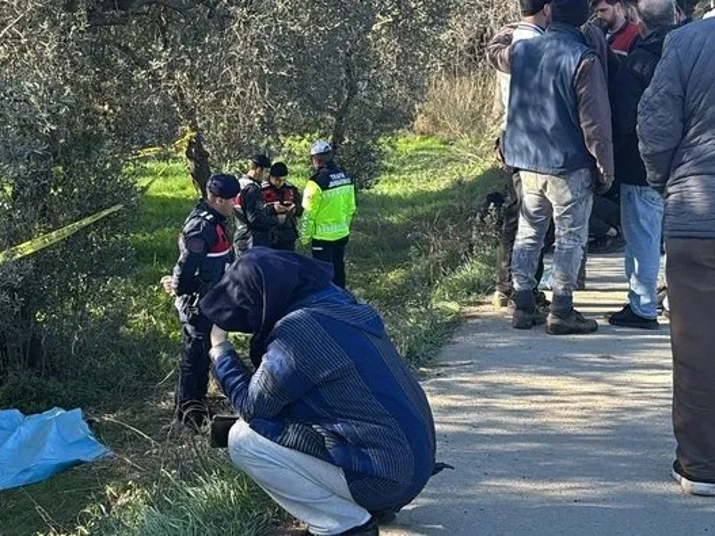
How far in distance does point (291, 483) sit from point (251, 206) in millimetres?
6127

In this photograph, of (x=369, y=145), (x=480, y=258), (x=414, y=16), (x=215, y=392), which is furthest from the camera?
(x=369, y=145)

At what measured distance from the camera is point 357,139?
13438 mm

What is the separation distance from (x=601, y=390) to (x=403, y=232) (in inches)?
363

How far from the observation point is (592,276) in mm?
9036

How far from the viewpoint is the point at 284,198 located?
10525 millimetres

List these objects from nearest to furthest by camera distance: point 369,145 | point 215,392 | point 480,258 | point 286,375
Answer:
1. point 286,375
2. point 215,392
3. point 480,258
4. point 369,145

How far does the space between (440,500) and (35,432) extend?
3.58m

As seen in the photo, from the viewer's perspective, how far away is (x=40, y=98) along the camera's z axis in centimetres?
634

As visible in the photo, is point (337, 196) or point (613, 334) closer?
point (613, 334)

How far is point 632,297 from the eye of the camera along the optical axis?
7.19 meters

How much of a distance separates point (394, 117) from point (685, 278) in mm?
9374

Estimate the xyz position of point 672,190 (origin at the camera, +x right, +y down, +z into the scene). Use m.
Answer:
(1.17, -0.29, 4.41)

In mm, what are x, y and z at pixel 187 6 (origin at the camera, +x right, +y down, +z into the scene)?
(-1258, -1943, 8784)

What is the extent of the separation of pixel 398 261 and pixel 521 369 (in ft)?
24.0

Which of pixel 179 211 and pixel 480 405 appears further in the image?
pixel 179 211

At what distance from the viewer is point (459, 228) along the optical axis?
1214cm

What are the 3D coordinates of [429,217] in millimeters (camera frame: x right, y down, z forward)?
(960, -670, 15840)

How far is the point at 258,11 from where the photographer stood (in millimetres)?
8266

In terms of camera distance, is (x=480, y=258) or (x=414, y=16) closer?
(x=480, y=258)

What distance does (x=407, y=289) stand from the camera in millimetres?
10943

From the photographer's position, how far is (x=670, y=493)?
451cm

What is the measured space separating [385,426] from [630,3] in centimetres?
430
